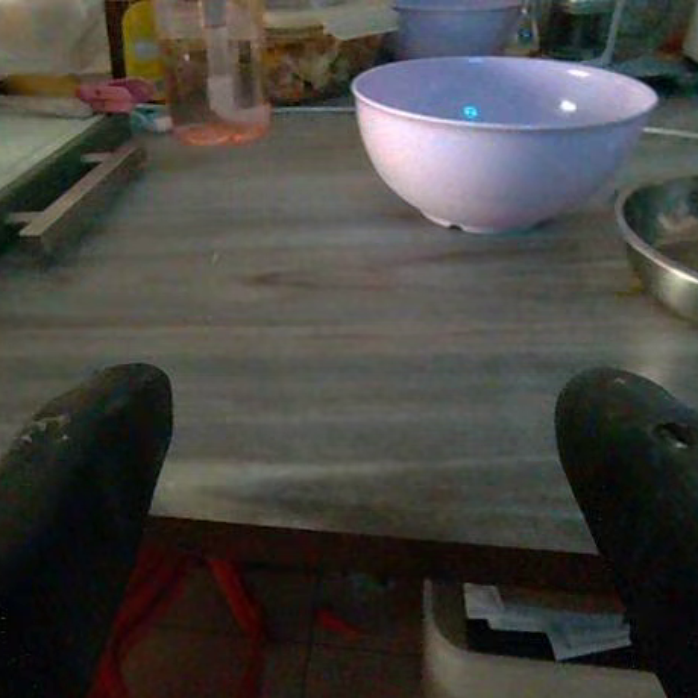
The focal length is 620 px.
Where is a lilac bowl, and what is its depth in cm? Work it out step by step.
Location: (493, 143)
Opposite edges: (366, 148), (636, 140)
Span in pixels = √((636 − 366)² + (148 − 140)²) = 270 px
True span ≈ 11.9 cm
Distance from the camera = focal length × true span / span in pixels = 620 × 11.9 / 270 = 27.3 cm
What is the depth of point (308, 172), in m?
0.37
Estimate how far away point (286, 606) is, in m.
0.88
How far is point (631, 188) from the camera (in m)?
0.26
